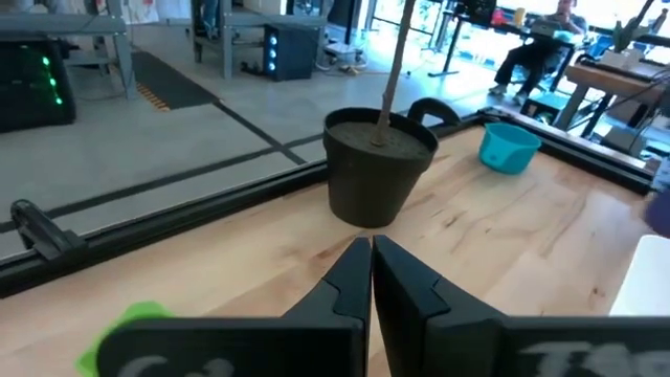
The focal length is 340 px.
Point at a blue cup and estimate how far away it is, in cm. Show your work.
Position in the image: (510, 146)
Endpoints: (483, 140), (531, 157)
Span in the image = √((531 − 483)² + (157 − 140)²) = 51 px
Actual span ≈ 7.5 cm
Depth = focal length × actual span / span in the image = 340 × 7.5 / 51 = 50.0 cm
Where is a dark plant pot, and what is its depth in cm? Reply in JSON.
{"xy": [373, 178], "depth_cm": 32.7}
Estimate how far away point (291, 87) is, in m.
3.377
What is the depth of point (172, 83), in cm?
298.7
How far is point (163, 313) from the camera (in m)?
0.235
